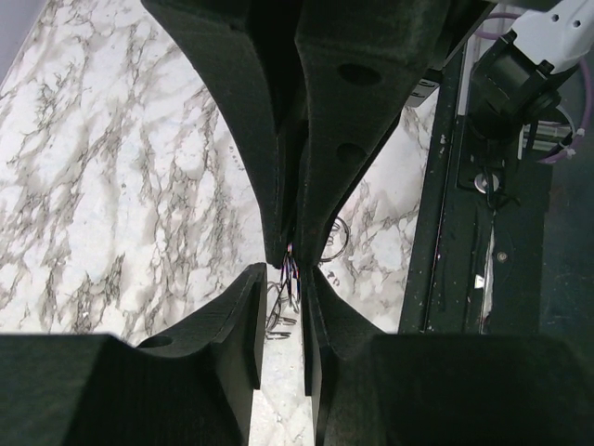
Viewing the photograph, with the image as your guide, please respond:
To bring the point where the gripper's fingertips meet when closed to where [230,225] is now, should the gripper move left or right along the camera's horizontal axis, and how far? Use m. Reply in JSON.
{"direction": "left", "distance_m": 0.088}

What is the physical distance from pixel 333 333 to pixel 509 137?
1.617 ft

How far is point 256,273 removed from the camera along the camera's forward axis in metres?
0.13

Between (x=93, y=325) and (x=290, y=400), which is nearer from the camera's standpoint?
(x=290, y=400)

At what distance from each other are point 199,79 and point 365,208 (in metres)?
0.33

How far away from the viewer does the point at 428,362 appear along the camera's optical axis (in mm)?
32

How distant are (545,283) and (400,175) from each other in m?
0.22

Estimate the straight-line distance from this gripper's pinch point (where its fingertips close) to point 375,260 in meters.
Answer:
0.33

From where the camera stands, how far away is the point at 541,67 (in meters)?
0.34

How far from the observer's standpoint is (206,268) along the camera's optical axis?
18.96 inches

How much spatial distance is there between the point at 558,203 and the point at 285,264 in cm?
45.3

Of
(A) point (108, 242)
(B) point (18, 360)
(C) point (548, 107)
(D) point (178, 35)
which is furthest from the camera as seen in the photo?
(A) point (108, 242)

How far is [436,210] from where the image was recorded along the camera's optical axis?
0.48 meters

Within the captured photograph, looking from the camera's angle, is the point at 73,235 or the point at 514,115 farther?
the point at 73,235

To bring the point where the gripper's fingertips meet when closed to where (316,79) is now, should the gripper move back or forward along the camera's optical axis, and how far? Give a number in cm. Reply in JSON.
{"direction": "back", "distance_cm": 8.0}

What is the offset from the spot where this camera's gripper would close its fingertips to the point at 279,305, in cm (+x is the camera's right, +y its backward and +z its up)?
(-1.9, -30.6, -7.8)

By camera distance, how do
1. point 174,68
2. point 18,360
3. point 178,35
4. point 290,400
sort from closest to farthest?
point 18,360
point 178,35
point 290,400
point 174,68

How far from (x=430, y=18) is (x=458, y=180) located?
1.529 ft

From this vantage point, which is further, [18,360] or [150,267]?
[150,267]

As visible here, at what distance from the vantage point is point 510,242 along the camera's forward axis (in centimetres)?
44.9

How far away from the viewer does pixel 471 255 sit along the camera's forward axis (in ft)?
1.48

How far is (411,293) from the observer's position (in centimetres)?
44.9

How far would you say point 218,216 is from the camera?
19.71 inches

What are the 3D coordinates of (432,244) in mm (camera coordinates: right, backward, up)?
(169, -463, -22)

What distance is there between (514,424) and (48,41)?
2.718 ft

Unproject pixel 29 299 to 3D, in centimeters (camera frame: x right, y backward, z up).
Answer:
(-37.2, -49.4, -9.9)

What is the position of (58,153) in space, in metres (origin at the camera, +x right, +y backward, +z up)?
(-0.376, -0.559, 0.114)
